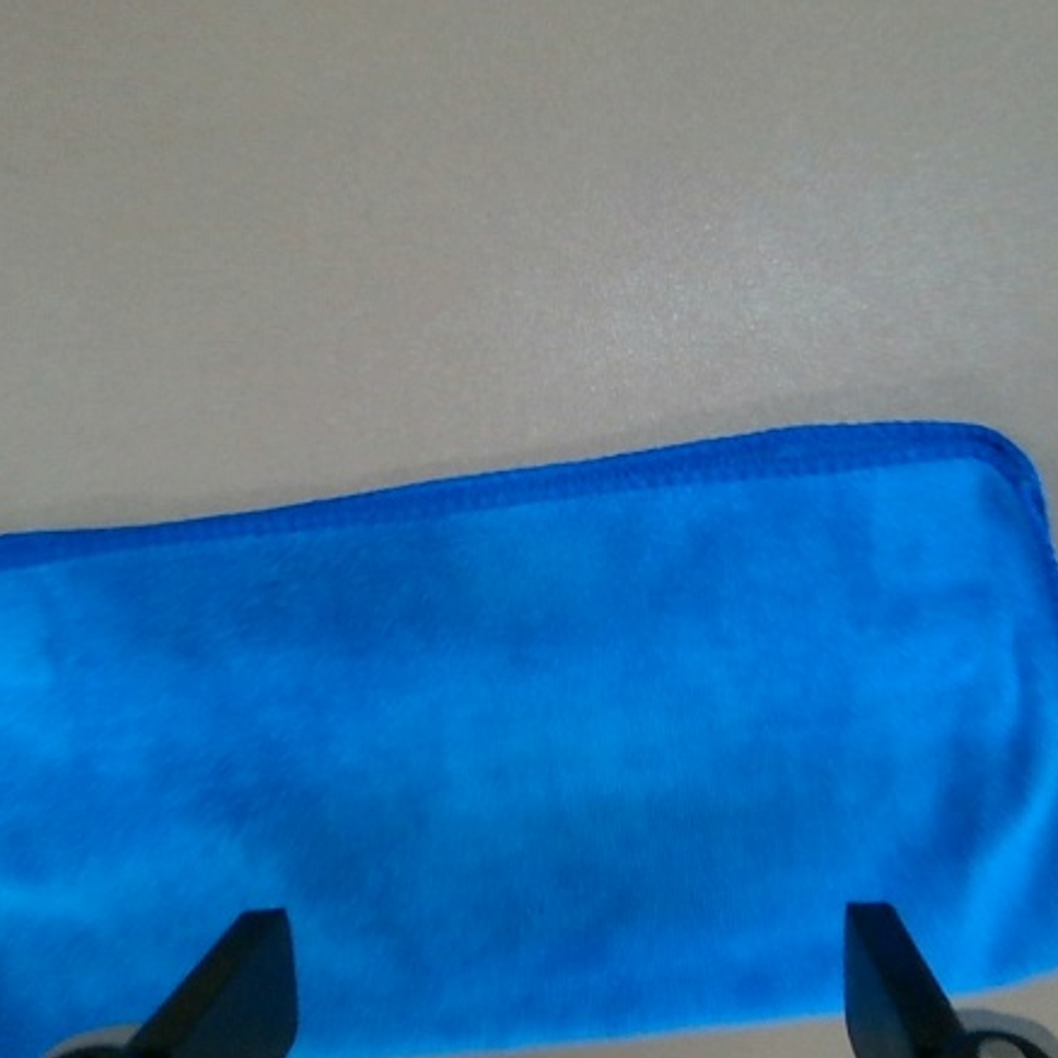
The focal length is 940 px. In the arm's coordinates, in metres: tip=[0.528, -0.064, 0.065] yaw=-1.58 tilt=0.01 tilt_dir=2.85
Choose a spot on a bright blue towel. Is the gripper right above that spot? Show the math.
Bright blue towel: pixel (564, 742)
Where the gripper would land: (587, 779)
Gap right in the image ≈ -0.006 m
Gap up in the image ≈ 0.010 m
Image right, in the arm's axes = (cos(yaw), sin(yaw)) = (cos(-1.58), sin(-1.58)) = (-0.009, -1.000)
Image up, in the arm's axes = (-sin(yaw), cos(yaw)) = (1.000, -0.009)
Move = gap right * image right + gap up * image up = -0.006 * (-0.009, -1.000) + 0.010 * (1.000, -0.009) = (0.010, 0.006) m
Goal = tip + move = (0.528, -0.064) + (0.010, 0.006) = (0.538, -0.058) m
Length of the move = sqrt(0.010^2 + 0.006^2) = 0.012 m
Lined up (within 0.02 m)? 0.012 < 0.02, so yes
